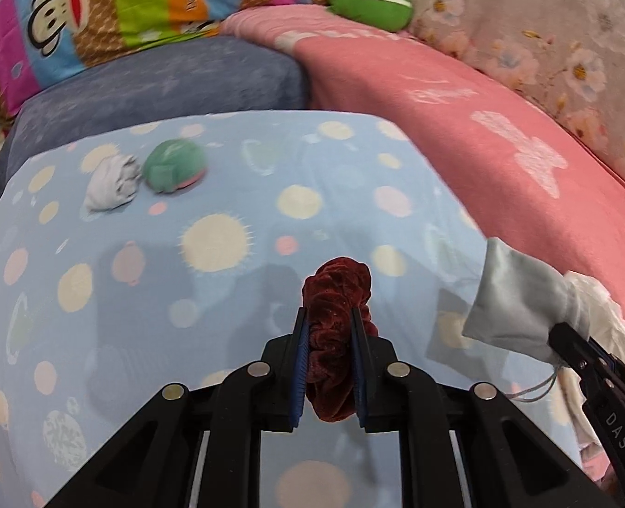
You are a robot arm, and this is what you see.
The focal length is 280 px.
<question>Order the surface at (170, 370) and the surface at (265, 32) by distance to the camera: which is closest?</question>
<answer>the surface at (170, 370)</answer>
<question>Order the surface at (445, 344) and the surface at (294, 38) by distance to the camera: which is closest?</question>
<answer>the surface at (445, 344)</answer>
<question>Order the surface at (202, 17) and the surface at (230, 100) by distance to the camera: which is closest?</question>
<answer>the surface at (230, 100)</answer>
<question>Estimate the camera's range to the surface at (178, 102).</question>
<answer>17.3 inches</answer>
